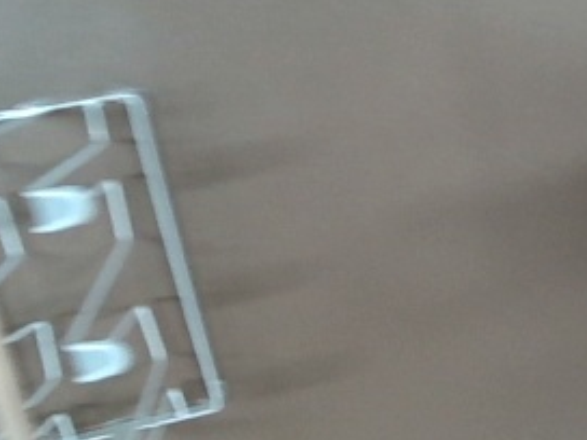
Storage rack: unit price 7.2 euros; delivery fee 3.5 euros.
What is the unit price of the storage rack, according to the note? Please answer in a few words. 7.2 euros
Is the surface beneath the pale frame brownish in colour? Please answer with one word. Yes
How far into the scene is the spot @ 24,309, counting from the camera? 23.9 in.
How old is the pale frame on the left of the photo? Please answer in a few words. The photo cannot show that.
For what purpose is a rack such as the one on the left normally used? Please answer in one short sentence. It is normally used to hold or organise items.
What's the range from the camera to the spot at 432,369? 24.3 in.
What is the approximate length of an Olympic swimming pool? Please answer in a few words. About 50 metres
Tell me the distance from the viewpoint to the spot at 221,350. 24.1 in.
